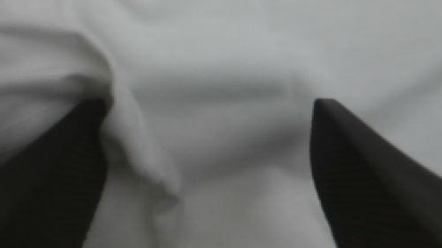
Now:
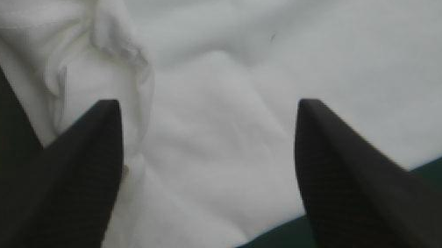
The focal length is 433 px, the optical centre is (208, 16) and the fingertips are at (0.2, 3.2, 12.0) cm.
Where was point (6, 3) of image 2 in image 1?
out of view
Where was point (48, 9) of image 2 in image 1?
[29, 121]
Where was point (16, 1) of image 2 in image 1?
out of view
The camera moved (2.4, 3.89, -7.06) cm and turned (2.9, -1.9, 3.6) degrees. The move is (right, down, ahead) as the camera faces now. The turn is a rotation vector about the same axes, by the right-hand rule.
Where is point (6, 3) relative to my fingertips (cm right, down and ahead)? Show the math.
In image 1: out of view, so can't triangulate
Depth by eye ≈ 16.1 cm
Right of the camera = (x - centre x) × depth / focal length = (6 - 208) × 16.1 / 433 = -7.5 cm
Down from the camera = (y - centre y) × depth / focal length = (3 - 16) × 16.1 / 433 = -0.5 cm
Offset = (right, down, depth) - fingertips = (-7.5, -0.5, 16.1) - (0.2, 3.2, 12.0) = (-7.7, -3.7, 4.1) cm
Between the fingers? no
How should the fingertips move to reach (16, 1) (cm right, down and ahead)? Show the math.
In image 1: out of view, so can't triangulate
Depth by eye ≈ 16.2 cm
Right of the camera = (x - centre x) × depth / focal length = (16 - 208) × 16.2 / 433 = -7.2 cm
Down from the camera = (y - centre y) × depth / focal length = (1 - 16) × 16.2 / 433 = -0.6 cm
Offset = (right, down, depth) - fingertips = (-7.2, -0.6, 16.2) - (0.2, 3.2, 12.0) = (-7.4, -3.8, 4.2) cm
Between the fingers? no
